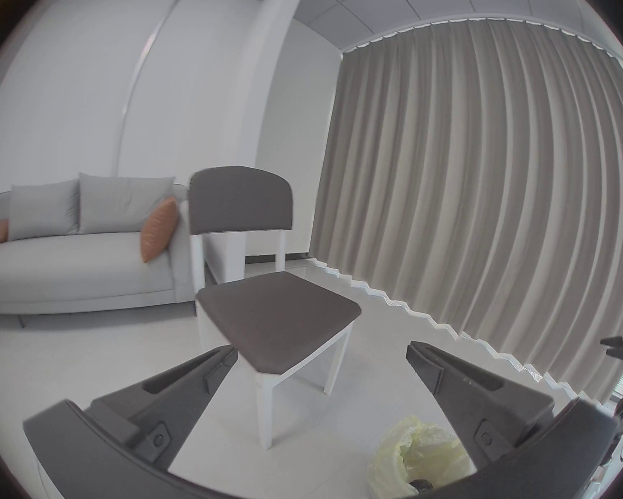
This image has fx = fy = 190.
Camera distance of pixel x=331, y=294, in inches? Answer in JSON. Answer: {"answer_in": 23.9}
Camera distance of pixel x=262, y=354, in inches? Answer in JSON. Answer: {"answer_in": 12.6}
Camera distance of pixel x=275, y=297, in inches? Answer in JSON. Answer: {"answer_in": 20.9}
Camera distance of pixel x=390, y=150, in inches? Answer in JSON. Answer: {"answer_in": 61.7}
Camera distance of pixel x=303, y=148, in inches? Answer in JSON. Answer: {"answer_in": 78.4}
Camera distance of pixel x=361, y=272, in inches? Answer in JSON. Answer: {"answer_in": 73.2}
